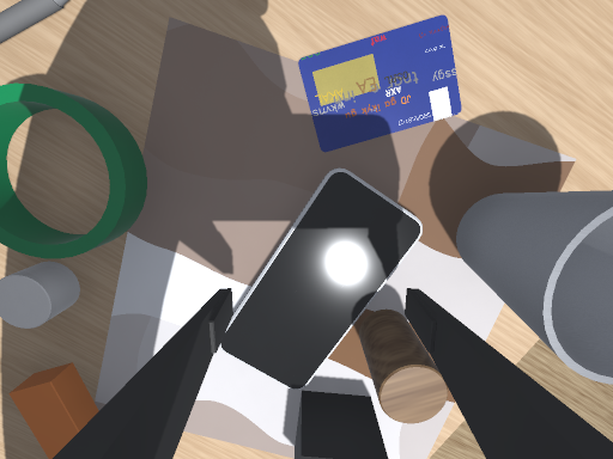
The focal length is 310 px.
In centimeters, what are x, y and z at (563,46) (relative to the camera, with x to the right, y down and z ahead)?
(14.6, -10.4, 17.6)

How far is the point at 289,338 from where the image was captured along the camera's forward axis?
206 millimetres

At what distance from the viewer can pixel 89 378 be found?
0.727ft

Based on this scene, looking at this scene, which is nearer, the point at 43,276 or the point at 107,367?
the point at 43,276

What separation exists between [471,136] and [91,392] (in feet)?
1.02

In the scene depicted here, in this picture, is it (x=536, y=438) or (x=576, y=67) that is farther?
(x=576, y=67)

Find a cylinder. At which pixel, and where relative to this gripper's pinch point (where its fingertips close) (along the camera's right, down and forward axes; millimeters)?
(401, 368), offset (40, 29, -19)

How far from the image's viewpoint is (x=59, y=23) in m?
0.17

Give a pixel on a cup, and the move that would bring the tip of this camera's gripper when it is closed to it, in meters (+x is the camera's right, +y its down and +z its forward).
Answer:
[533,261], offset (0.082, -0.028, -0.052)

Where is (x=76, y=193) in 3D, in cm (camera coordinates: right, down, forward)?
(-14.3, -2.3, 19.2)

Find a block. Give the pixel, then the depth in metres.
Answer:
(54, 405), 0.203 metres

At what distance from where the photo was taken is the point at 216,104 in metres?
0.18

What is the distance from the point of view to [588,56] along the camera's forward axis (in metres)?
0.18

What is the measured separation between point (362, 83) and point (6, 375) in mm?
313

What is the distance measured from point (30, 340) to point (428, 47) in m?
0.32

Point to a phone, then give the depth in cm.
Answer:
(320, 279), 19.7 cm

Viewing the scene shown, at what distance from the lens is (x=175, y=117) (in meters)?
0.18

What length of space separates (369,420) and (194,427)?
13.0 cm

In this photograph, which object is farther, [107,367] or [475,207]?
[107,367]

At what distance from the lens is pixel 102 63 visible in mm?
176

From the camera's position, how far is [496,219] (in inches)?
6.28

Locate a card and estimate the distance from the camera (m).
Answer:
(382, 84), 0.178 m

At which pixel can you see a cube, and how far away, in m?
(338, 427), 0.197 m
